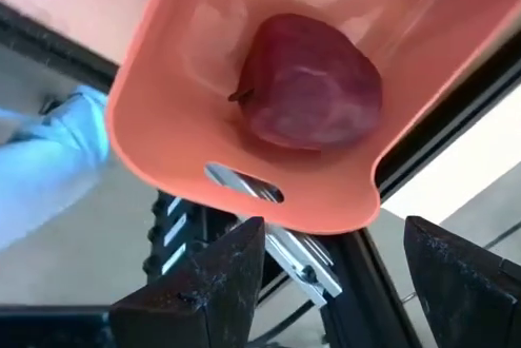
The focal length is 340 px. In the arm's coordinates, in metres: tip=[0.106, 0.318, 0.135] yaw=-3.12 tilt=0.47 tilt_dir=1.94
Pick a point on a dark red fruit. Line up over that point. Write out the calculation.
Dark red fruit: at (307, 83)
Where the gripper would land: (305, 99)
Error right in the picture: about 0.001 m
Error up in the picture: about 0.006 m
Picture right, in the arm's axes = (cos(yaw), sin(yaw)) = (cos(-3.12), sin(-3.12)) = (-1.000, -0.022)
Picture up, in the arm's axes = (-sin(yaw), cos(yaw)) = (0.022, -1.000)
Move = error right * picture right + error up * picture up = 0.001 * (-1.000, -0.022) + 0.006 * (0.022, -1.000) = (-0.001, -0.006) m
New position = tip + move = (0.106, 0.318) + (-0.001, -0.006) = (0.105, 0.312) m
Distance to move = sqrt((-0.001)^2 + (-0.006)^2) = 0.006 m
Lined up to begin with (within 0.02 m)? 0.006 < 0.02, so yes
